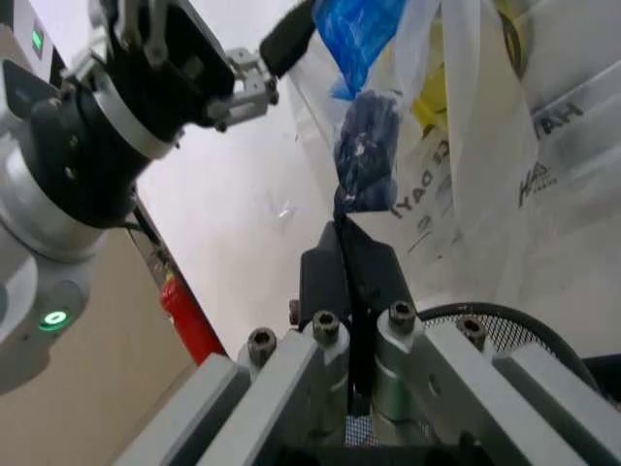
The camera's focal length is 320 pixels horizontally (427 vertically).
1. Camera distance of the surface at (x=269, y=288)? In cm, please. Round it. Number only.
71
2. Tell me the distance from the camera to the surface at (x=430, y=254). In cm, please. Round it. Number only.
42
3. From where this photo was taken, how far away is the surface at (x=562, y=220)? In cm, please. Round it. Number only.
35
